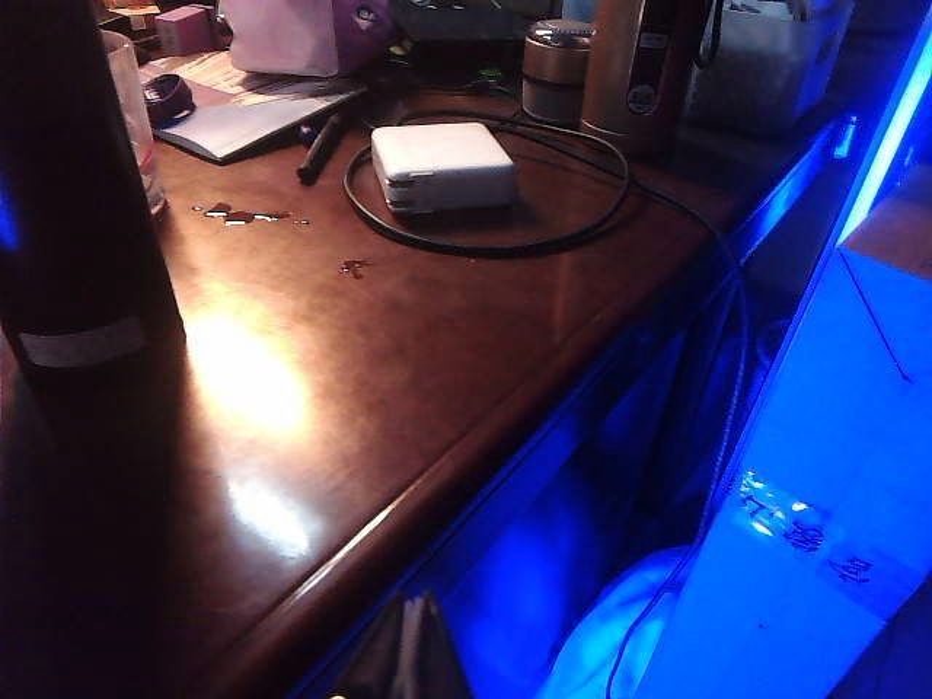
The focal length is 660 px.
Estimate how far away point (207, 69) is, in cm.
57.4
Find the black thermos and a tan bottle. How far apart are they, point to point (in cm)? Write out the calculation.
Black thermos: at (73, 191), depth ≈ 23.0 cm
Tan bottle: at (637, 74), depth ≈ 45.6 cm
Offset in the image plane ≈ 28.3 cm
Depth offset = 45.6 - 23.0 = 22.6 cm
Total distance = √(offset in the image plane² + depth offset²) = √(28.3² + 22.6²) = 36.2 cm
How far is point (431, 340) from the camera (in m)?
0.308
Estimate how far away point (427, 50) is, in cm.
60.1
